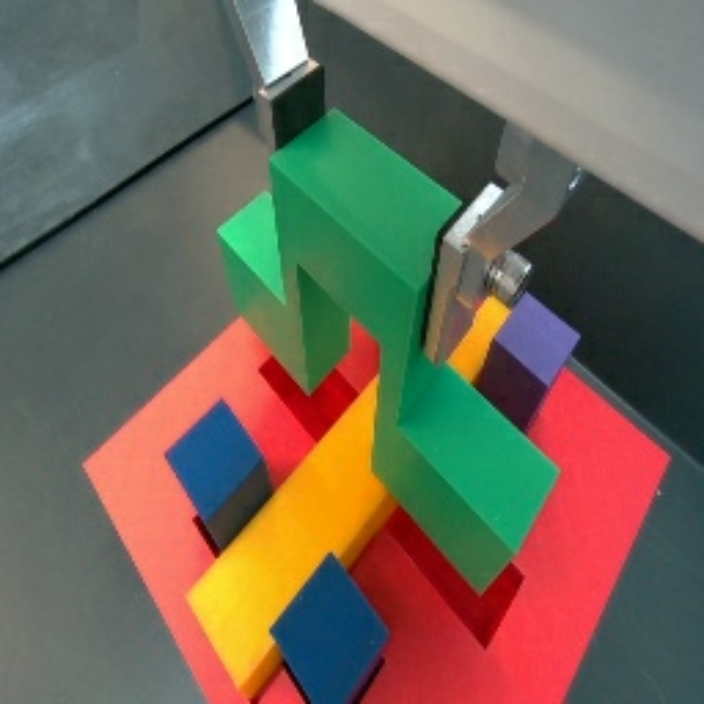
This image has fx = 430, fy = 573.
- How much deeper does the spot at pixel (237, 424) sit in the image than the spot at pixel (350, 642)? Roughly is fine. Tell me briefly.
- 4 cm behind.
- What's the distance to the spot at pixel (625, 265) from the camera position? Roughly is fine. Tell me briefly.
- Depth: 27 cm.
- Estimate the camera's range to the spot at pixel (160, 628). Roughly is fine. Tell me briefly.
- Maybe 25 cm.
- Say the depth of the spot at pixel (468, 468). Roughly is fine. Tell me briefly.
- The spot at pixel (468, 468) sits about 15 cm away.
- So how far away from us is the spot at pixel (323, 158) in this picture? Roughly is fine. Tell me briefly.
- Close to 14 cm.
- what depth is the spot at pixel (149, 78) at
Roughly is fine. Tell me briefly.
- Around 42 cm.
